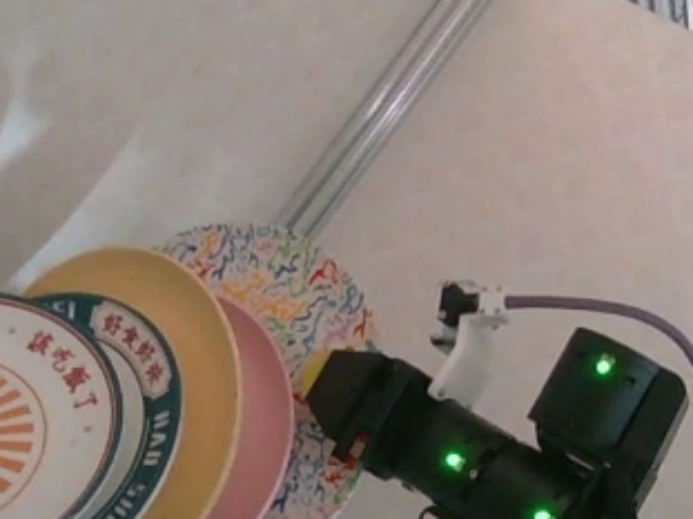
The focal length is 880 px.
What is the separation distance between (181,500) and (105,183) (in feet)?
1.024

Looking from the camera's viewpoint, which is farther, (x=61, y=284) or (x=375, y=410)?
(x=61, y=284)

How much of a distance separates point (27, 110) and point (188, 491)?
0.949ft

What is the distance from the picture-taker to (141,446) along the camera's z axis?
0.461m

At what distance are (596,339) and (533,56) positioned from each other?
47.3 centimetres

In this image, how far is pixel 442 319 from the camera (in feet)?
1.700

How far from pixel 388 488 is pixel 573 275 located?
10.31 inches

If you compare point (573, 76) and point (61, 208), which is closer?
point (61, 208)

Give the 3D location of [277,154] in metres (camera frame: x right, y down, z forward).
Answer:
(-0.067, -0.101, 0.838)

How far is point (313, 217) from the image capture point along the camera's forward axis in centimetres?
89.6

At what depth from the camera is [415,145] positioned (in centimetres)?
89.9

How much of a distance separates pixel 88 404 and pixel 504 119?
0.550m

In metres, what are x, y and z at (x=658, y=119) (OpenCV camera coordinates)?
(0.286, -0.129, 0.804)

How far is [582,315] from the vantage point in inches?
31.13

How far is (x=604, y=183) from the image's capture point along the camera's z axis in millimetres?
812

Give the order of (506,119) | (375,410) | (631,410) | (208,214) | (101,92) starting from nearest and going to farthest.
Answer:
(631,410), (375,410), (101,92), (208,214), (506,119)

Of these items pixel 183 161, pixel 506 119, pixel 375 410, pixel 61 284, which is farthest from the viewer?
pixel 506 119

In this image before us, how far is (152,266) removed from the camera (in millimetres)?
510

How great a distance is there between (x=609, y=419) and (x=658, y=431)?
0.026 m

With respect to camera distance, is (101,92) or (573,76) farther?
(573,76)

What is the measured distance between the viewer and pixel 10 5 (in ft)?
1.730

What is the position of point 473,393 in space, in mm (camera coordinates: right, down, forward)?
(76, 81, 529)

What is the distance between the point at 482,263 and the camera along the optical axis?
83.9cm
